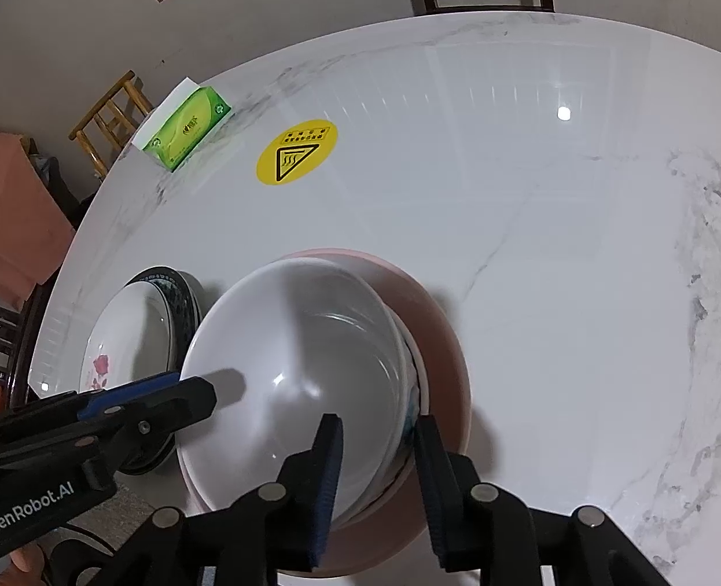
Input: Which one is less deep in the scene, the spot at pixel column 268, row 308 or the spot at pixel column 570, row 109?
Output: the spot at pixel column 268, row 308
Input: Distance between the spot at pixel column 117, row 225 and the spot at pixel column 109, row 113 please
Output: approx. 115.8 cm
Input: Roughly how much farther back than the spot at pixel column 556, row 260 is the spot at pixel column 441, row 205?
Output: approx. 5.0 cm
